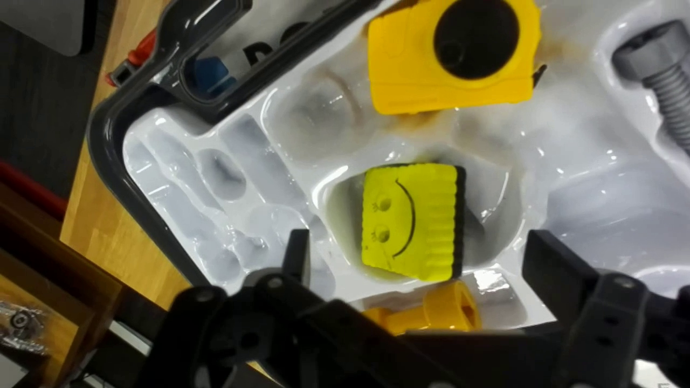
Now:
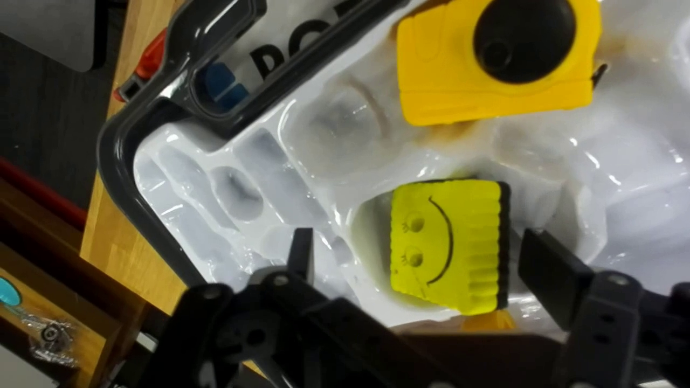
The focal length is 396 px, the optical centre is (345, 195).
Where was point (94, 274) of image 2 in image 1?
[69, 261]
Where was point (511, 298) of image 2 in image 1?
[466, 270]
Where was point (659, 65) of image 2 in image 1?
[588, 67]
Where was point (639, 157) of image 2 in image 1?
[577, 147]
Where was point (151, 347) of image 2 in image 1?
[127, 336]
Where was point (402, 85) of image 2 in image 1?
[372, 78]
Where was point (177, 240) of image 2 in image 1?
[163, 218]
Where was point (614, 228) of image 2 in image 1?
[557, 210]
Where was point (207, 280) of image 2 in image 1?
[192, 258]
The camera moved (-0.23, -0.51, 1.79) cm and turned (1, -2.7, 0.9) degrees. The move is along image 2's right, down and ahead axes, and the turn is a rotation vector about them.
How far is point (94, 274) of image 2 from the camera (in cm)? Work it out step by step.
In image 1: (69, 261)
Lens distortion: small
Corrected for the turn = (69, 261) rotated by (-1, 2.7, -0.9) degrees = (96, 270)
Disparity in y = 270 - 274 = -4 px, too small to triangulate
Depth ≈ 149.9 cm
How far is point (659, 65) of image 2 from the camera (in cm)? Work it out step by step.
In image 1: (588, 67)
Lens distortion: small
Corrected for the turn = (588, 67) rotated by (-1, 2.7, -0.9) degrees = (611, 67)
Disparity in x = 611 - 659 = -48 px
Pixels from centre = 611 - 345 = 266 px
Depth = (focal length * move right - pixels from centre * move ahead) / disparity = (396 * (-0.23) - 266 * 1.79) / (-48) = (-91.08 - 476.14) / (-48) = -567.22 / (-48) = 11.8 cm
